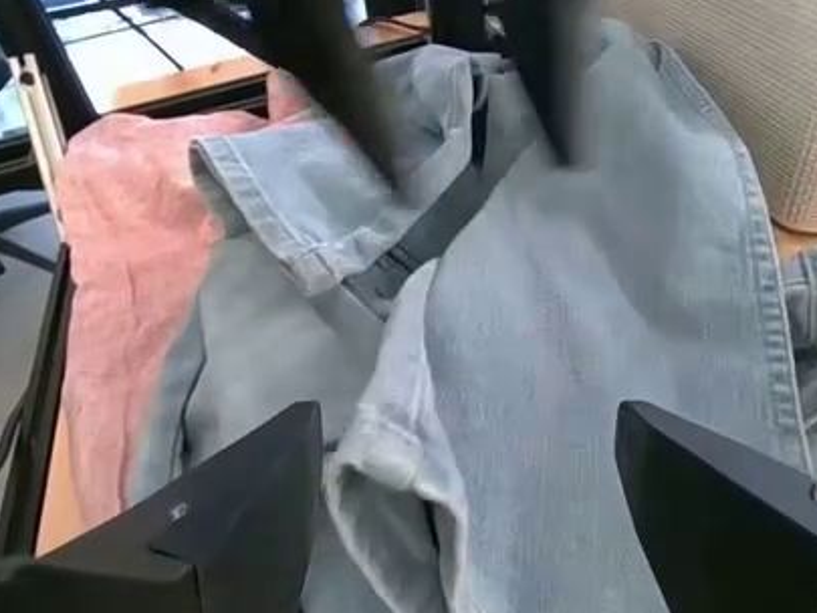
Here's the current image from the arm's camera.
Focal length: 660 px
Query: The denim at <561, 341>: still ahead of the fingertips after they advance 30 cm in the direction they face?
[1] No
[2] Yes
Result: 1
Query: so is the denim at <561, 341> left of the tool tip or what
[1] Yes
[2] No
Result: 2
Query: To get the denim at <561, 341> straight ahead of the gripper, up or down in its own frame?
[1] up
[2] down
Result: 2
